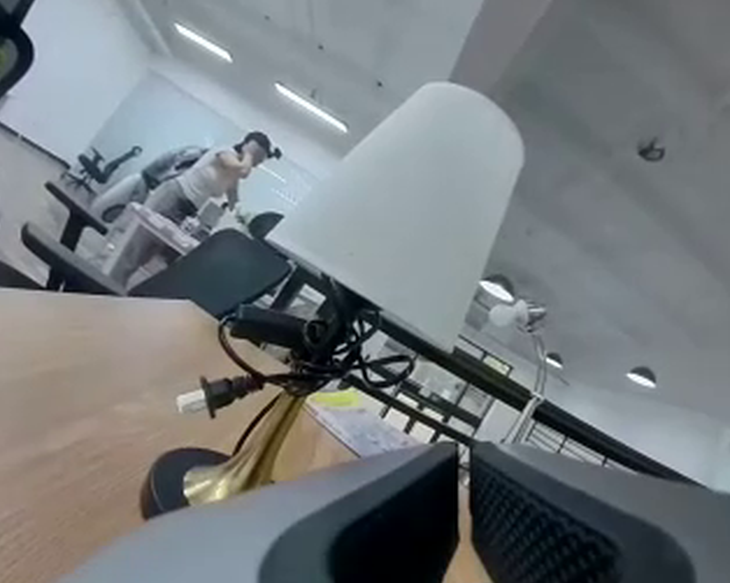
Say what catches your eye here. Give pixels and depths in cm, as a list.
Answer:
- lamp (401, 203): 21.2 cm

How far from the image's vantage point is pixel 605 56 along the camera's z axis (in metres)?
1.982

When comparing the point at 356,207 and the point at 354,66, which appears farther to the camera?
the point at 354,66

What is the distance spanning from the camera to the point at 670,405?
509.0 centimetres

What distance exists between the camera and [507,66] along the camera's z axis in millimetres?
1304

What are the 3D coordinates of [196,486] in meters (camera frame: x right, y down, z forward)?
(-0.131, 0.145, 0.246)

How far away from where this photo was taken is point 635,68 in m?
1.876

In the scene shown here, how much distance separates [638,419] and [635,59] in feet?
21.355

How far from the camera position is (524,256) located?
5.883m

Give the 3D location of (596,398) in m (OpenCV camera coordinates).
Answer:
(4.693, 2.337, 6.119)

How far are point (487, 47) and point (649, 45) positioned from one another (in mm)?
1693

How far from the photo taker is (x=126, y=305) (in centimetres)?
57.5

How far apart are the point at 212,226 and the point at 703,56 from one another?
359.3 cm

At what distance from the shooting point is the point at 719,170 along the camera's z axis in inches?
77.80

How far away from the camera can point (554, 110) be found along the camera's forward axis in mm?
2847

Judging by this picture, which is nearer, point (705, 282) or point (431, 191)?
point (431, 191)

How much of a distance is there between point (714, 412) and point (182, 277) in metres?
7.929

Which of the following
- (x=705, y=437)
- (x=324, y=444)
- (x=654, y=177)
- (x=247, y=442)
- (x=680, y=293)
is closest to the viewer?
(x=247, y=442)
